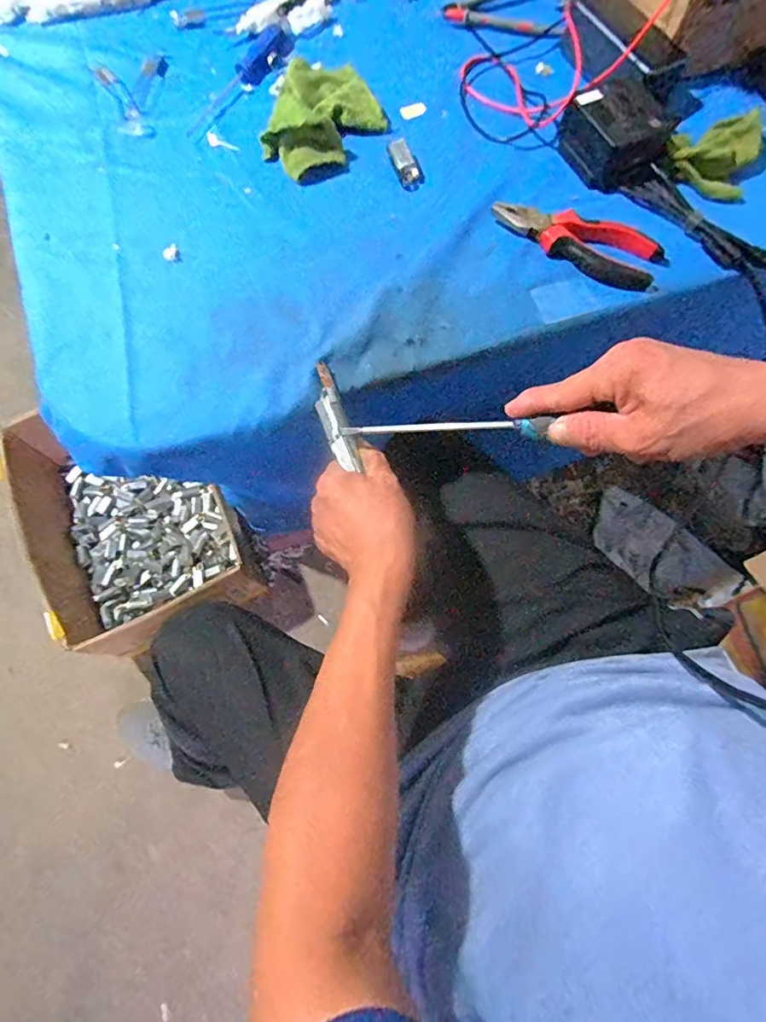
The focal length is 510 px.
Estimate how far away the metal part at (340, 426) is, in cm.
42.2
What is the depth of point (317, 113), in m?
0.495
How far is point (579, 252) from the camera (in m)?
0.463
